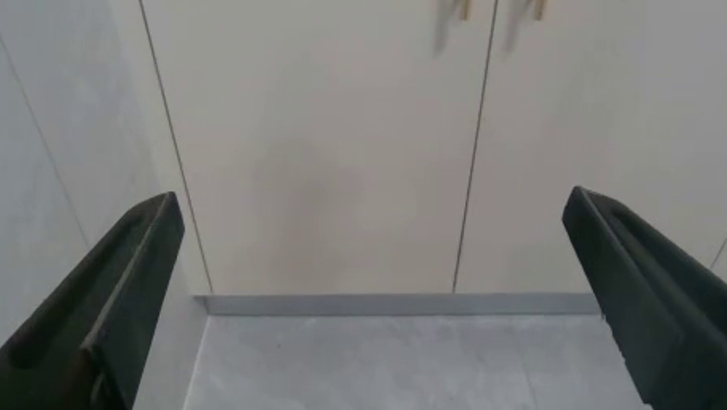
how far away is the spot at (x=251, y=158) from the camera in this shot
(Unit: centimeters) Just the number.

68.9

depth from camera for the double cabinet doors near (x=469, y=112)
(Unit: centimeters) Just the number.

66.6

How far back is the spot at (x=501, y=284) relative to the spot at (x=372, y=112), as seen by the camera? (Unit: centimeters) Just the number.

19.0

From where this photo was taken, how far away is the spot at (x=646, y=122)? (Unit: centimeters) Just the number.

68.8

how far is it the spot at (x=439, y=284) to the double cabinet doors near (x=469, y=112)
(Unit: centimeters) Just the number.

30.2

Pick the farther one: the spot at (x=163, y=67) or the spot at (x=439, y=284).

spot at (x=439, y=284)

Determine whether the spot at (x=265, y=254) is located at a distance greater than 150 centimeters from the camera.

No

